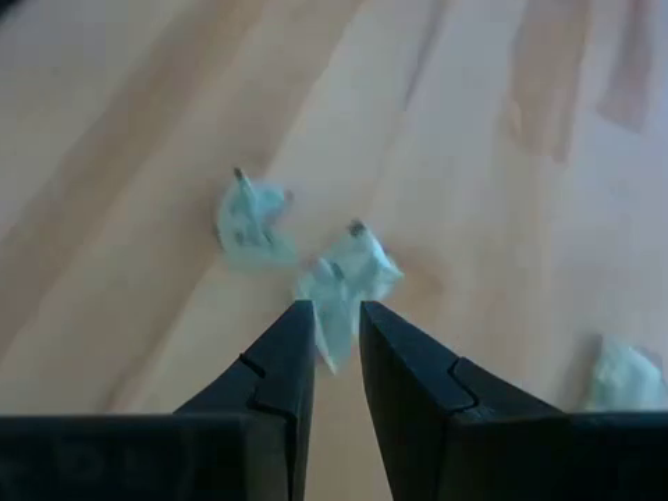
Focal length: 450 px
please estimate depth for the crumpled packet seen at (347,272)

179 millimetres

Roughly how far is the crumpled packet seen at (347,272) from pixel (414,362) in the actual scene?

102 millimetres

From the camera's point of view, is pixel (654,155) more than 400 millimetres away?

no

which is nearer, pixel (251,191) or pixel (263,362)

pixel (263,362)

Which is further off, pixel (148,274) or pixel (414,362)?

pixel (148,274)

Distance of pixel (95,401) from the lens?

141 millimetres

